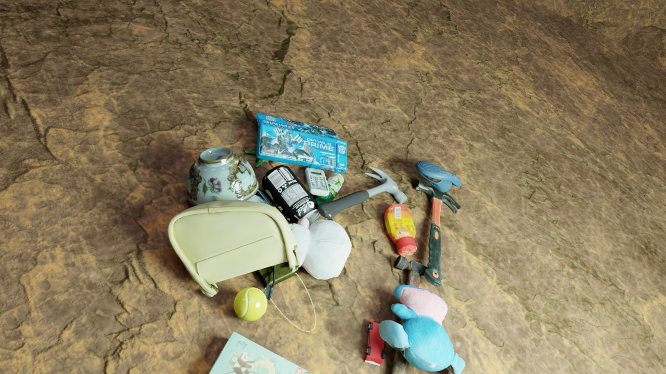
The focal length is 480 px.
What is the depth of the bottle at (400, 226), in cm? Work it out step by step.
Edge pixels: (392, 203), (409, 255)
True span ≈ 13.8 cm
Span in the image = √((409 - 392)² + (255 - 203)²) = 55 px
Depth = focal length × true span / span in the image = 480 × 13.8 / 55 = 120.4 cm
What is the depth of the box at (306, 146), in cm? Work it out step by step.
Edge pixels: (257, 135), (346, 151)
True span ≈ 24.0 cm
Span in the image = √((346 - 257)² + (151 - 135)²) = 90 px
Depth = focal length × true span / span in the image = 480 × 24.0 / 90 = 128.0 cm
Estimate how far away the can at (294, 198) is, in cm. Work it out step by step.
Edge pixels: (268, 171), (312, 222)
True span ≈ 15.9 cm
Span in the image = √((312 - 268)² + (222 - 171)²) = 67 px
Depth = focal length × true span / span in the image = 480 × 15.9 / 67 = 113.9 cm
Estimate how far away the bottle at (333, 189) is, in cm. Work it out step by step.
Edge pixels: (337, 173), (318, 204)
True span ≈ 9.2 cm
Span in the image = √((337 - 318)² + (204 - 173)²) = 36 px
Depth = focal length × true span / span in the image = 480 × 9.2 / 36 = 122.7 cm
